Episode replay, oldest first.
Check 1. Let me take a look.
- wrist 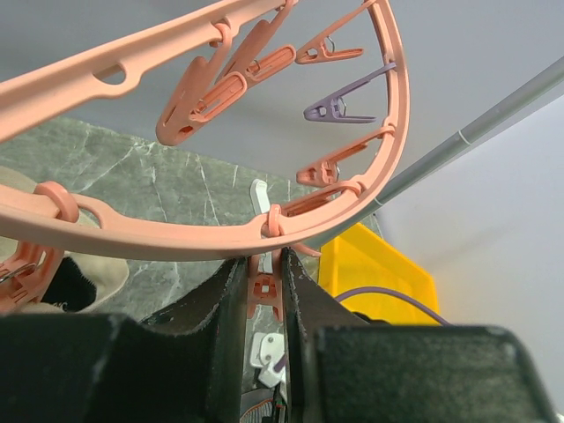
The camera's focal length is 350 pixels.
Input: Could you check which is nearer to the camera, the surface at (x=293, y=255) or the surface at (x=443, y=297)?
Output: That's the surface at (x=293, y=255).
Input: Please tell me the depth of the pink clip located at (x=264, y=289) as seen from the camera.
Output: Close to 15.4 cm.
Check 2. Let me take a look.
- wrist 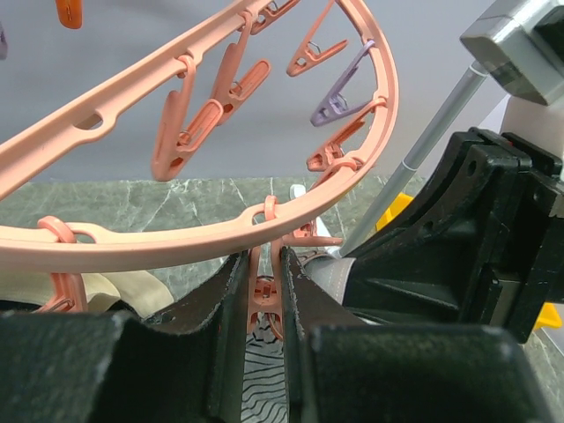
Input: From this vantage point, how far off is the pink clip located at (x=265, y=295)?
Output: Maybe 15.9 cm.
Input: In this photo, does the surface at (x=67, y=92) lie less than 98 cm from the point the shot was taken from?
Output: Yes
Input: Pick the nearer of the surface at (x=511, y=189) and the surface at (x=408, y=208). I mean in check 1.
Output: Going with the surface at (x=511, y=189).
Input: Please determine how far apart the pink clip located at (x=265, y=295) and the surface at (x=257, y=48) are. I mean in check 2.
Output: Straight line: 45.2 cm.
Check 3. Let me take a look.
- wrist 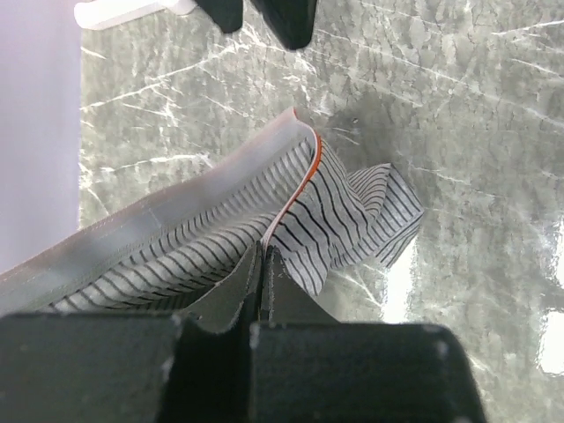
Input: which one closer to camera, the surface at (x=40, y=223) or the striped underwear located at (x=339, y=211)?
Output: That would be the striped underwear located at (x=339, y=211).
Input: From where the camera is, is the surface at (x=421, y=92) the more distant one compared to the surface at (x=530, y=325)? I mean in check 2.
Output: Yes
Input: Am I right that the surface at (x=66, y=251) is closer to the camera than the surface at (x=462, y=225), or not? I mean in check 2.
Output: Yes
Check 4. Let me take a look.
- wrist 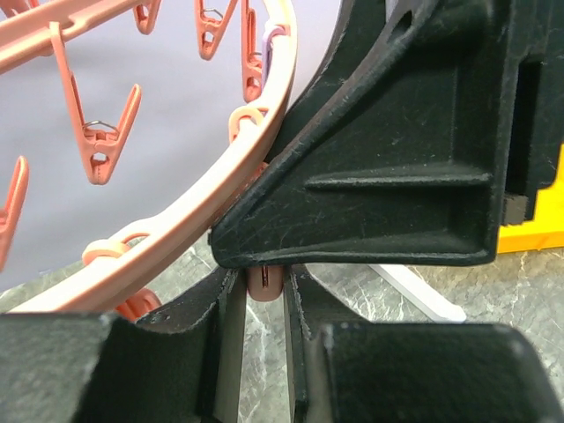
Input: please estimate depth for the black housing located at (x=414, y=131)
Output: Estimated at 9.6 cm.
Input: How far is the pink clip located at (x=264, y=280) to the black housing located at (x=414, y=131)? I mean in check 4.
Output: roughly 6.1 cm
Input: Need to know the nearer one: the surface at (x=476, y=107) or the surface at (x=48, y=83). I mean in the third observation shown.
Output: The nearer one is the surface at (x=476, y=107).
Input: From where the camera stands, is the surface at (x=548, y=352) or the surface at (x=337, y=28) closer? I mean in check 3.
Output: The surface at (x=548, y=352), I think.
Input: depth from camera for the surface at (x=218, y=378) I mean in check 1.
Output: Its depth is about 7.0 cm.
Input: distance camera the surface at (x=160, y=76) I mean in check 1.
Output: 51.7 cm.
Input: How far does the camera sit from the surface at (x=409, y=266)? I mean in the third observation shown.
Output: The surface at (x=409, y=266) sits about 31.5 cm away.
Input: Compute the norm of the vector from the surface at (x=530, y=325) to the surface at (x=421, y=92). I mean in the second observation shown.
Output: Just about 66.8 cm.
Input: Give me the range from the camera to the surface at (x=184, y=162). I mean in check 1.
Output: 63.8 cm.
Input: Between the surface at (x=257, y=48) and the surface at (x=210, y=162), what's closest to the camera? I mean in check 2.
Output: The surface at (x=257, y=48) is nearer the lens.
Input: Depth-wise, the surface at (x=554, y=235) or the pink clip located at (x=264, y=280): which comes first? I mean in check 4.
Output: That's the pink clip located at (x=264, y=280).
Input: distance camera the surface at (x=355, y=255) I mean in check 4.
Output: Around 10.1 cm.
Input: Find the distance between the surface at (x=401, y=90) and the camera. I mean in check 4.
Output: It's about 9.2 cm away.
